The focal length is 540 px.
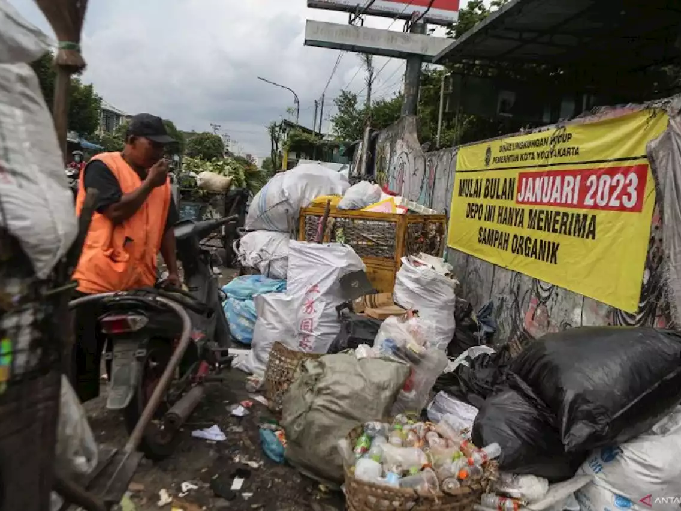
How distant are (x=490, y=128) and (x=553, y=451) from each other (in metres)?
10.7

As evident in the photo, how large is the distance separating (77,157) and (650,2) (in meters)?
10.3

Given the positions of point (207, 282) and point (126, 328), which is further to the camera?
point (207, 282)

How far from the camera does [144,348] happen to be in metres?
2.75

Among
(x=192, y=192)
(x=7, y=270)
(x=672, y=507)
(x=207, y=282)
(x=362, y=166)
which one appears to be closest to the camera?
(x=7, y=270)

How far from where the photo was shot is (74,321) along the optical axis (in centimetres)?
269

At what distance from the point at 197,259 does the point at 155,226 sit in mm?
1058

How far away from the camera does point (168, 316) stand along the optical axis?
2861 millimetres

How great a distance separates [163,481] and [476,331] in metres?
3.03

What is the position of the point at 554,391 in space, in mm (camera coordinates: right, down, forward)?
(997, 634, 2509)

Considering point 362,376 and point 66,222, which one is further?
point 362,376

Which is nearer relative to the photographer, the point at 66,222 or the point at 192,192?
the point at 66,222

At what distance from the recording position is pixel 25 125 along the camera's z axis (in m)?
1.16

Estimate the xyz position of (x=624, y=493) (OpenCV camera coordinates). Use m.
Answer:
(1.27, 1.06, 2.42)

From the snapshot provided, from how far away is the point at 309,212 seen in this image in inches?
215

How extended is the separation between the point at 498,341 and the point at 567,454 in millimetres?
2356

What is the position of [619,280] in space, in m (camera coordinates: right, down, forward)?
(1.71, 0.15, 3.31)

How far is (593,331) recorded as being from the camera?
9.03 feet

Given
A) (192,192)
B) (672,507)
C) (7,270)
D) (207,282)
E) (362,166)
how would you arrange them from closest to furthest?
(7,270) < (672,507) < (207,282) < (192,192) < (362,166)

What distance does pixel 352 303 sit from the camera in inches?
179

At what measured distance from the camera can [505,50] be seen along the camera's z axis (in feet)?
28.0

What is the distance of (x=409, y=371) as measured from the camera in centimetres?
299

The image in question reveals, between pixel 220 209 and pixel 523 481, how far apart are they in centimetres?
791
